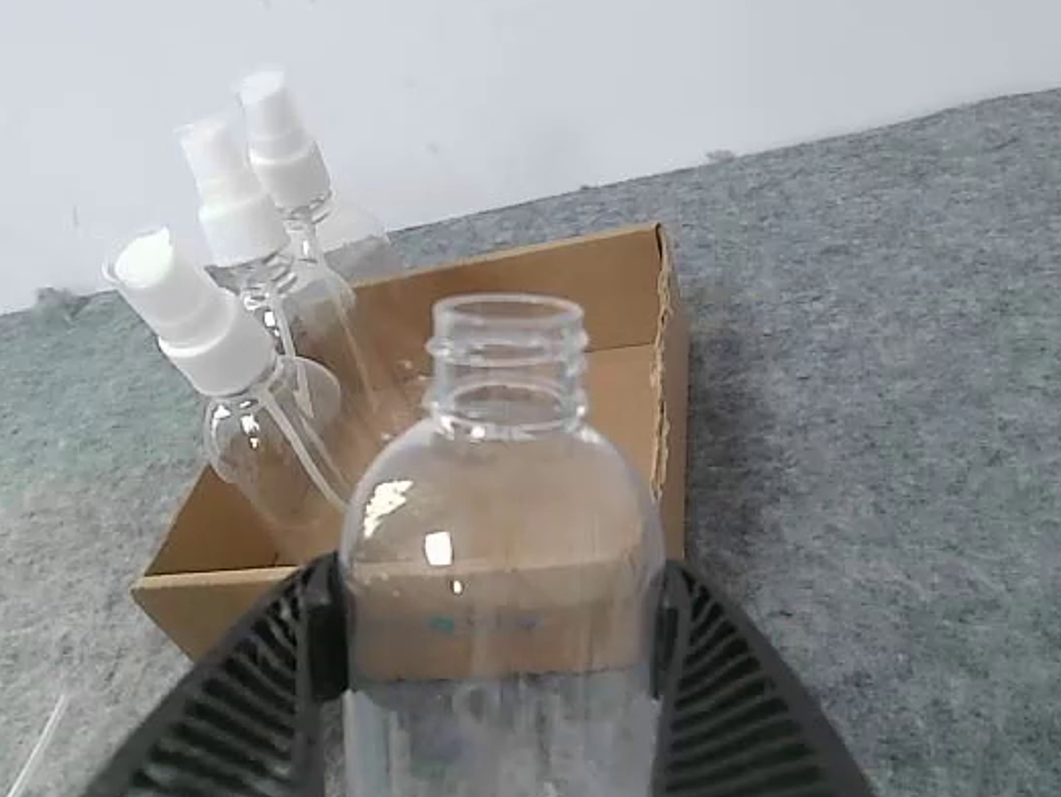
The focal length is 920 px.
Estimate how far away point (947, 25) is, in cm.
40.5
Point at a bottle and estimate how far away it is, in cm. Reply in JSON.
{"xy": [504, 545], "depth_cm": 11.3}
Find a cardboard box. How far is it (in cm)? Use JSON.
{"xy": [626, 365], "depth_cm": 36.3}
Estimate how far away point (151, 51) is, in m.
0.466
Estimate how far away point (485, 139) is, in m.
0.472
